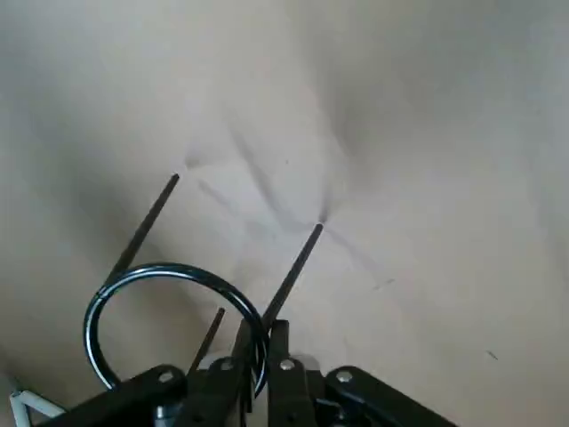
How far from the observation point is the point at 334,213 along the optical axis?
0.26m

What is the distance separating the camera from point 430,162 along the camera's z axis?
234 mm

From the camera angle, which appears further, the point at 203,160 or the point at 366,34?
the point at 203,160

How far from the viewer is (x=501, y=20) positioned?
7.98 inches

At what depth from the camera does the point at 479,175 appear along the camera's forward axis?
23.2cm

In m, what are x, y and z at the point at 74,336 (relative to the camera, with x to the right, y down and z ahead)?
(-0.207, 0.119, 0.334)

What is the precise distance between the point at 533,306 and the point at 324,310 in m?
0.16

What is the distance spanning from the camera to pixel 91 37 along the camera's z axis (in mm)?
242

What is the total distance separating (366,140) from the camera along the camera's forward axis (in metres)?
0.23

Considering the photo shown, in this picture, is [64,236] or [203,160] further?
[64,236]

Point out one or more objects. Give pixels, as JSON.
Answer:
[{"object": "black wire tripod", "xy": [170, 316]}]

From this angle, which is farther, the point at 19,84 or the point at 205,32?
the point at 19,84

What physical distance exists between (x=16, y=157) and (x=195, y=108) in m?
0.16

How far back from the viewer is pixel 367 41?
0.22 metres

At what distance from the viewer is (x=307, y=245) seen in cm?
26.4

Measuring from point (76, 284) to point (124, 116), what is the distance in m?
0.16

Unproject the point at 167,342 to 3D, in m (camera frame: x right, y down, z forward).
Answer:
(-0.110, 0.119, 0.319)

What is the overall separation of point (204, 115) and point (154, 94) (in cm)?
4.0
